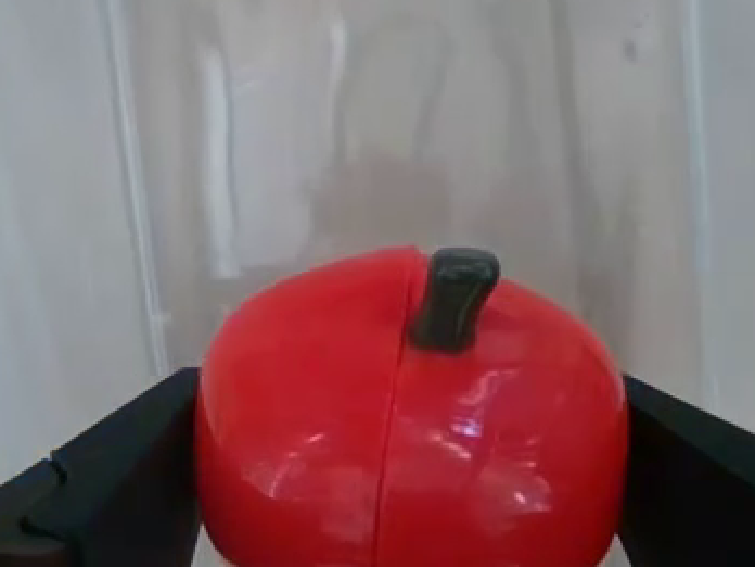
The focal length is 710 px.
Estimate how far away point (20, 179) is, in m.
0.15
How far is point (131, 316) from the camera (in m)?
0.15
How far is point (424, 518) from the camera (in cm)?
7.7
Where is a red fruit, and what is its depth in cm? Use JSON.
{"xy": [415, 424], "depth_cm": 7.9}
